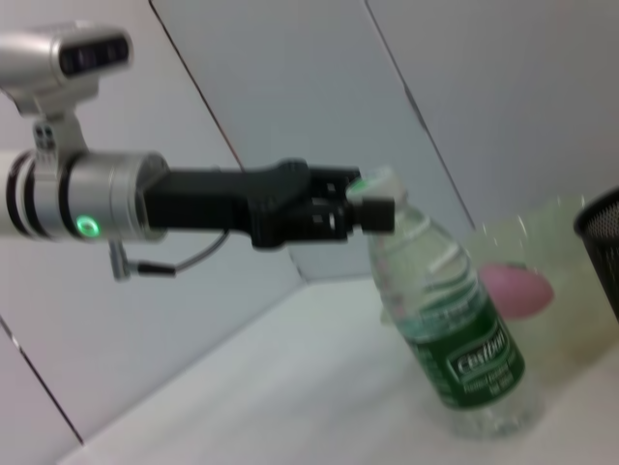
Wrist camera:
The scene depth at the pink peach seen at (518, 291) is 461 millimetres.
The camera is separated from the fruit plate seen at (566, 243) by 524 millimetres.
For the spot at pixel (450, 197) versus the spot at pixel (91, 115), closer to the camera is the spot at pixel (450, 197).
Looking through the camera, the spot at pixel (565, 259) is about 526 millimetres away.
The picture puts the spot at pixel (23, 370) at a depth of 778 millimetres.
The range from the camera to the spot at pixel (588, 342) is 421 millimetres.
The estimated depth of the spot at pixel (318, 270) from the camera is 945 millimetres.
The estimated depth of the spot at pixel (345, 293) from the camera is 819 millimetres.
